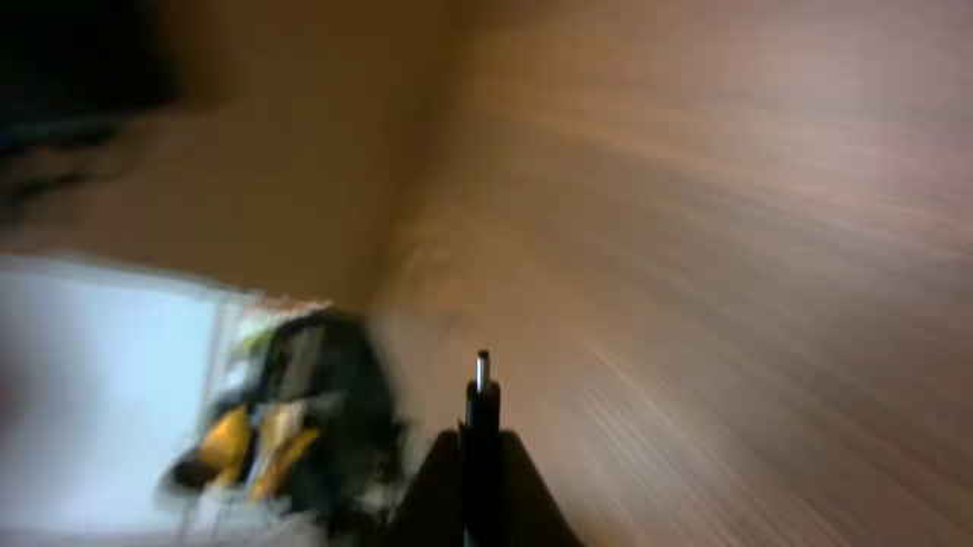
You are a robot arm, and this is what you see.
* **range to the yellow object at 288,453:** 2235 millimeters
